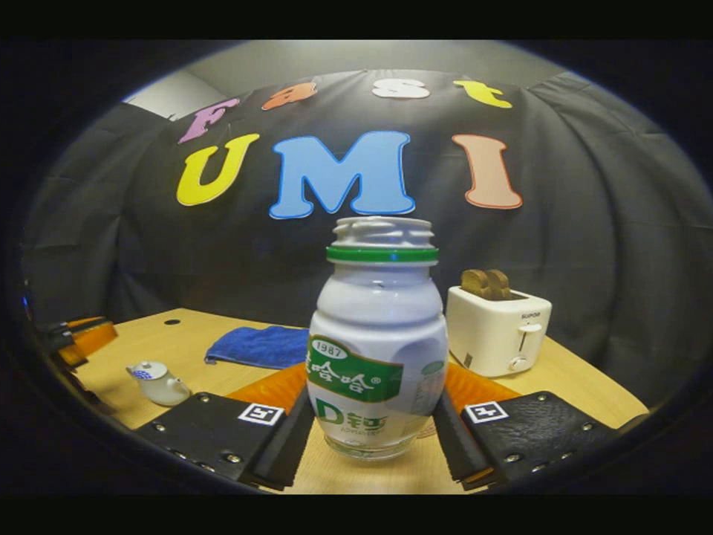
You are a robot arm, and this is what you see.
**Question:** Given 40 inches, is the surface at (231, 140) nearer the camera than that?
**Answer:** yes

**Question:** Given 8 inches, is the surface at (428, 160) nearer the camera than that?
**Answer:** no

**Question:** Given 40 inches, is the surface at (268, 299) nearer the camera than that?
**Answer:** yes

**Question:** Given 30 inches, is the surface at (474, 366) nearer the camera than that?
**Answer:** yes

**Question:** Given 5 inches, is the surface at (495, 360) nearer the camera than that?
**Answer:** no

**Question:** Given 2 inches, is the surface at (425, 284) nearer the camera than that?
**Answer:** no

